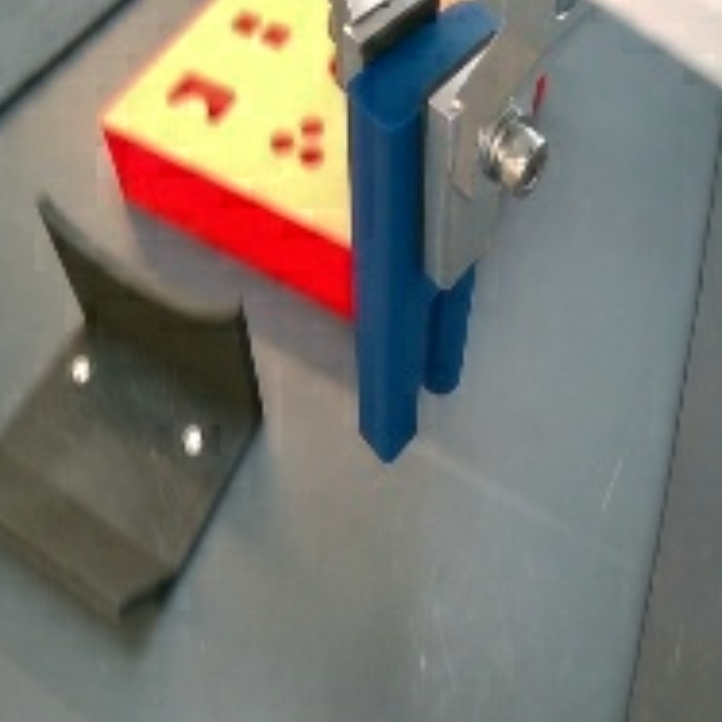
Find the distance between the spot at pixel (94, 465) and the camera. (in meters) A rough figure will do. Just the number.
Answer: 0.32
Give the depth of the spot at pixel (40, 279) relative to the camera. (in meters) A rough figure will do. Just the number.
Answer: 0.39
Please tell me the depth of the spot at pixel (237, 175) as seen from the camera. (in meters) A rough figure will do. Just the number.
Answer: 0.35
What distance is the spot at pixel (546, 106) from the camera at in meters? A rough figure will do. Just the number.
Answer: 0.46
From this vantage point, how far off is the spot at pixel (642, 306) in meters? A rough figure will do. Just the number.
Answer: 0.37
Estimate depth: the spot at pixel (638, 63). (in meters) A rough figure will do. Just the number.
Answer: 0.49
